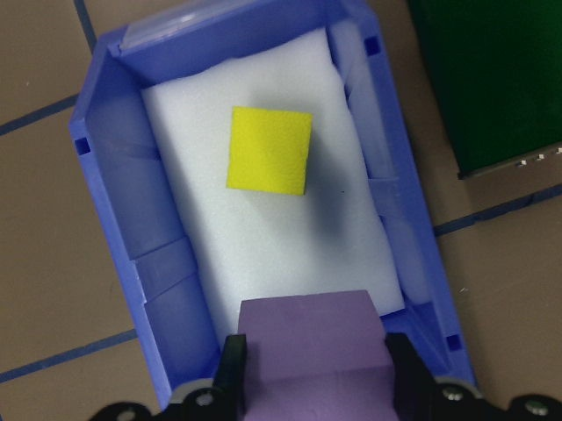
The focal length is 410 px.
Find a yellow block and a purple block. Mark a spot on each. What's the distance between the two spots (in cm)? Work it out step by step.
Yellow block: pixel (270, 139), depth ≈ 30.5 cm
Purple block: pixel (319, 364), depth ≈ 14.0 cm
Gap across the image ≈ 10.9 cm
Depth gap = 30.5 − 14.0 = 16.5 cm
Straight-line distance = √(gap across the image² + depth gap²) = √(10.9² + 16.5²) = 19.8 cm
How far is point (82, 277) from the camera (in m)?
0.417
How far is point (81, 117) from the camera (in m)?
0.275
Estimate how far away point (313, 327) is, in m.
0.162
